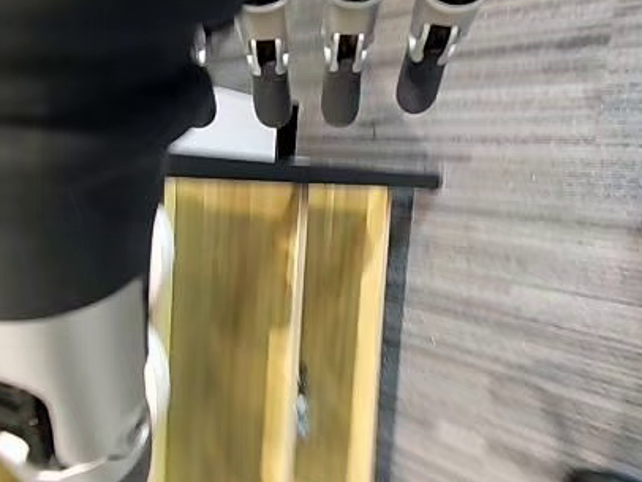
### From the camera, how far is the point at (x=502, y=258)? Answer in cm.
approximately 66 centimetres

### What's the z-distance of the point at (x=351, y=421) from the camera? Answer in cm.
approximately 68 centimetres

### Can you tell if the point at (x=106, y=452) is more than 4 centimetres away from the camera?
yes

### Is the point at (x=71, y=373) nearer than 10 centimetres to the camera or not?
yes

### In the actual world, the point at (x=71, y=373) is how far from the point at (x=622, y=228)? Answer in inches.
approximately 25 inches

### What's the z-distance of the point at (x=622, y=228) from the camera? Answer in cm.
approximately 59 centimetres

